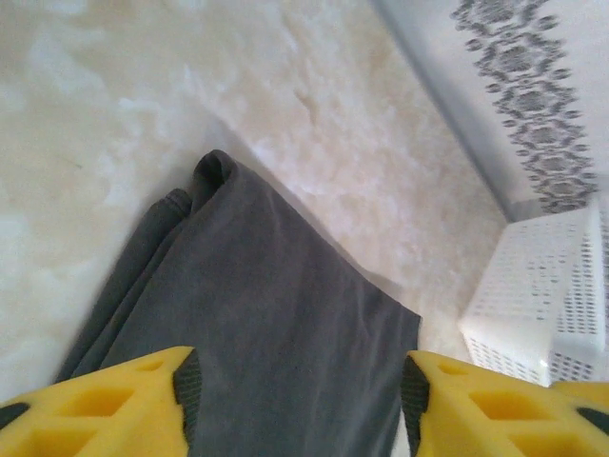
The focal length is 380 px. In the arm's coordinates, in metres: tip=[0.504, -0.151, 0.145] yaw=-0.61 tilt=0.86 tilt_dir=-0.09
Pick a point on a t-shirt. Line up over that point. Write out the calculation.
T-shirt: pixel (277, 324)
Spot straight below the gripper: (116, 287)
Gap right in the image: about 0.085 m
Gap up in the image: about -0.032 m
Image right, in the arm's axes = (cos(yaw), sin(yaw)) = (cos(-0.61), sin(-0.61)) = (0.820, -0.573)
Image up, in the arm's axes = (-sin(yaw), cos(yaw)) = (0.573, 0.820)
Move = gap right * image right + gap up * image up = 0.085 * (0.820, -0.573) + (-0.032) * (0.573, 0.820) = (0.051, -0.075) m
New position = tip + move = (0.504, -0.151) + (0.051, -0.075) = (0.555, -0.226) m
Distance to move = sqrt(0.051^2 + (-0.075)^2) = 0.091 m
Lined up to begin with (within 0.02 m)? 0.091 >= 0.02, so no
